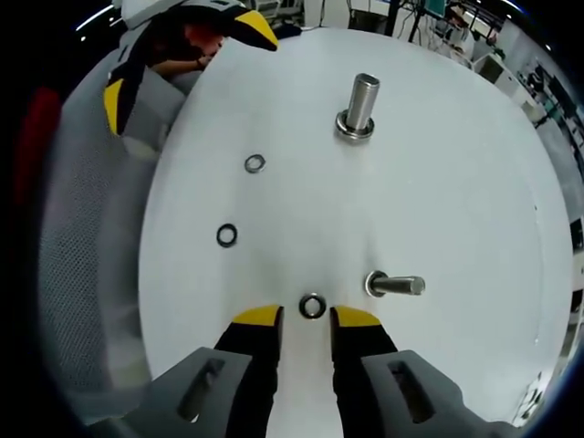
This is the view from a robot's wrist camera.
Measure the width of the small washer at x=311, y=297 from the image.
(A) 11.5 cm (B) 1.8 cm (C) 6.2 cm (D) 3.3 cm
B
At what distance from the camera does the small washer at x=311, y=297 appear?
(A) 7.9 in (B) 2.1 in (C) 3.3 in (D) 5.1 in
D
